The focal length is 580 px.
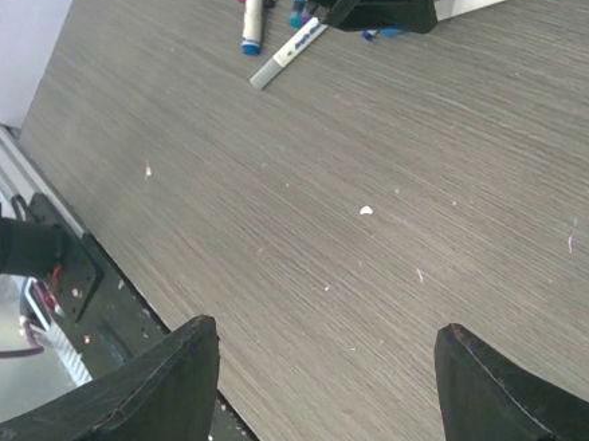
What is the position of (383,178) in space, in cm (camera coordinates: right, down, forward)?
(6.2, -2.8, 40.4)

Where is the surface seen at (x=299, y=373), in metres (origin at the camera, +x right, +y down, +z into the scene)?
(0.005, 0.113, 0.420)

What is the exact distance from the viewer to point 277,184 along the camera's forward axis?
1.554 feet

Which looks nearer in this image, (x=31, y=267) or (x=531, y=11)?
(x=531, y=11)

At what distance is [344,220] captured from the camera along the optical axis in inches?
16.54

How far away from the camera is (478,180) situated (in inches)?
13.97

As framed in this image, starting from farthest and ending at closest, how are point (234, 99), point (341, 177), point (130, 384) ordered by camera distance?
point (234, 99) > point (341, 177) > point (130, 384)

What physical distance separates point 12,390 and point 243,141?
0.45 meters

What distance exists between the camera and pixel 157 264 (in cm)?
56.3

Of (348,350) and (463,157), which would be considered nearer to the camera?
(463,157)

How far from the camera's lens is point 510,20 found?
14.25 inches

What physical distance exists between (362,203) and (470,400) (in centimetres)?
31.0

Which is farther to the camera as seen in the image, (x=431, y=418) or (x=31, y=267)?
(x=31, y=267)

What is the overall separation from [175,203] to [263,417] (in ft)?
0.74

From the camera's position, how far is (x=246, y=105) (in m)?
0.52

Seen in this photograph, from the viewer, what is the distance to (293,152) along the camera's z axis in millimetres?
468

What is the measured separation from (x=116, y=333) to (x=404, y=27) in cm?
40.1

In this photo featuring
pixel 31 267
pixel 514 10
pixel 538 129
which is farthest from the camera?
pixel 31 267

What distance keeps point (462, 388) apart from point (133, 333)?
497 millimetres

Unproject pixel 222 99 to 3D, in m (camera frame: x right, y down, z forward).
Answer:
(-0.064, -0.109, 0.544)

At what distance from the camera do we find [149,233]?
0.58m

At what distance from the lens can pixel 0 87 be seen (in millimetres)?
875

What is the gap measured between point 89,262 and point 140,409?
573 millimetres
